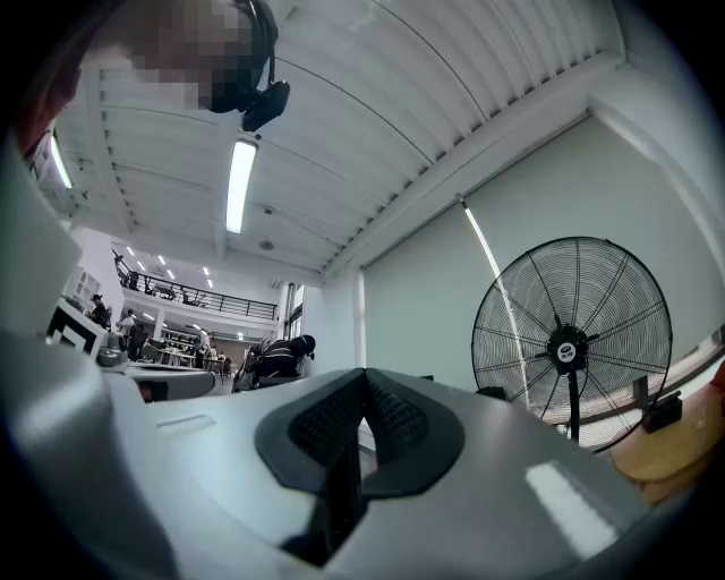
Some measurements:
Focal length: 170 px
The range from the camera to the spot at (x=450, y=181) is 1.5 m.
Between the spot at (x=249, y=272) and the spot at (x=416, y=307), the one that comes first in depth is the spot at (x=416, y=307).
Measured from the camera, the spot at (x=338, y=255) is 3.0 m away.
